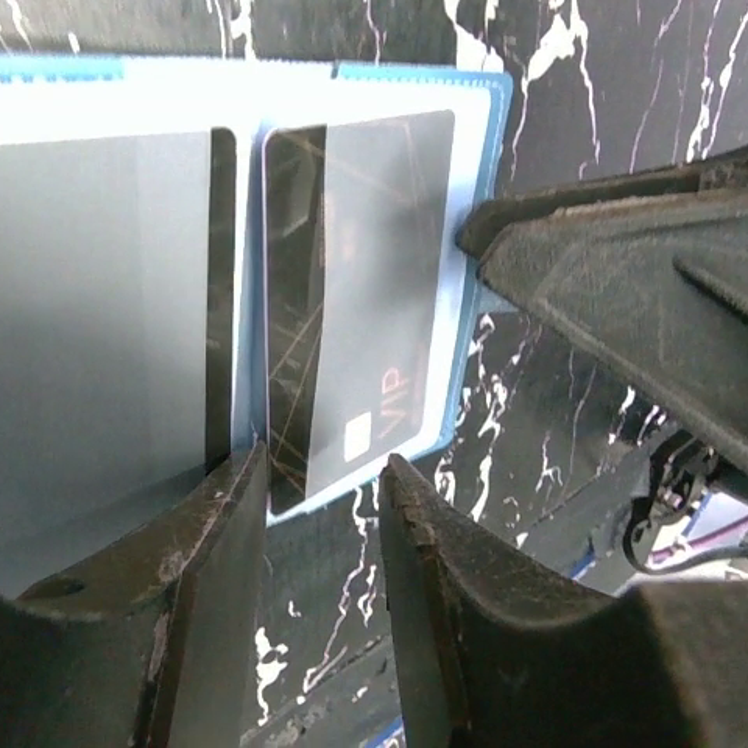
The dark card at (61, 240) is the destination. Which way should the grey credit card at (356, 175) be pushed: left or right?
A: left
B: right
A: left
Moving forward 6 centimetres, would the gripper's fingertips stop short of the grey credit card at (356, 175)?
A: Yes
B: No
B: No
